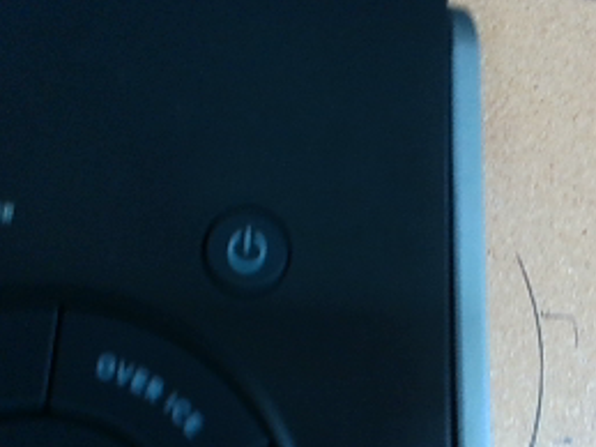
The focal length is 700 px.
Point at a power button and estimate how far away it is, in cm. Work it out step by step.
Position in the image: (247, 247)
Opposite edges: (205, 251), (288, 251)
Apparent span = 288 - 205 = 83 px
Physical span ~ 1.2 cm
Depth = focal length * physical span / apparent span = 700 * 1.2 / 83 = 10.1 cm
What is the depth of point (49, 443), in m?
0.09
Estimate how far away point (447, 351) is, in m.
0.10
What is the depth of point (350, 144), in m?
0.11
